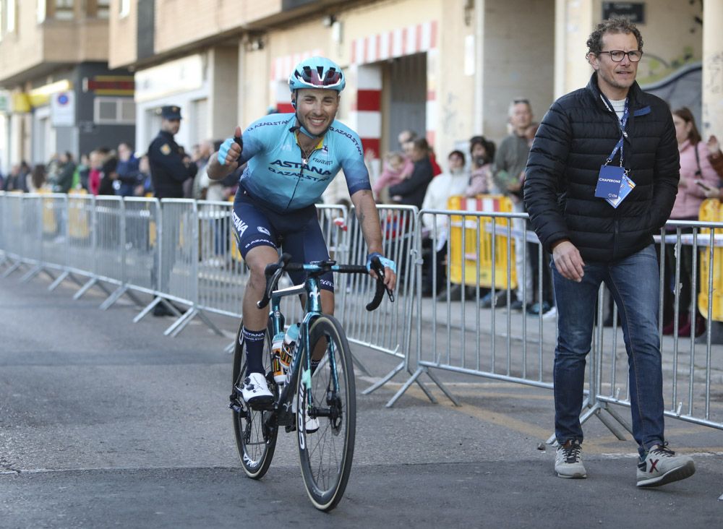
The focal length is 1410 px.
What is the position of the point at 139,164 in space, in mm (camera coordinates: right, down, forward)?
(-3999, -1807, 25469)

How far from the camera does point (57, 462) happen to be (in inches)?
269

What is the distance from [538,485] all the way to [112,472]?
197 cm

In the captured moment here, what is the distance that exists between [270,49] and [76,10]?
62.7 ft

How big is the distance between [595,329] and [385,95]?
1558cm

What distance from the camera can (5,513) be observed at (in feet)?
18.7

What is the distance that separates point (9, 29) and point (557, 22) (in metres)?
36.8

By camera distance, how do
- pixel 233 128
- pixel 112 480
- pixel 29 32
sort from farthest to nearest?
pixel 29 32
pixel 233 128
pixel 112 480

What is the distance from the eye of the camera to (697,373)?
386 inches

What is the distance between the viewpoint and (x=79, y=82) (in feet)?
146

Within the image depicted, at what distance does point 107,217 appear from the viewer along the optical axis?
1602cm

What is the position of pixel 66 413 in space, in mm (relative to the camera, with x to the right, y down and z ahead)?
(-1758, 887, 8422)

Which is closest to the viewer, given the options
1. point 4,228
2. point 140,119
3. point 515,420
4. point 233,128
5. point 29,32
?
point 515,420

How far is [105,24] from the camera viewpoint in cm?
4456

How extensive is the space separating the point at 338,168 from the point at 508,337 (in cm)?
220

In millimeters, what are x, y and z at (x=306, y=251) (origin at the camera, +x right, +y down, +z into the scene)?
(-267, -61, 6801)

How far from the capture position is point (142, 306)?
15.7 meters

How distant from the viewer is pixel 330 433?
570 cm

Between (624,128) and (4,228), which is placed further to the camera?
(4,228)

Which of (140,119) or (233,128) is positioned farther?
(140,119)

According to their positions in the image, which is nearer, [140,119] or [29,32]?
[140,119]

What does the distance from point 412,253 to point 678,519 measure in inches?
147

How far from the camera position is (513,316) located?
9516mm
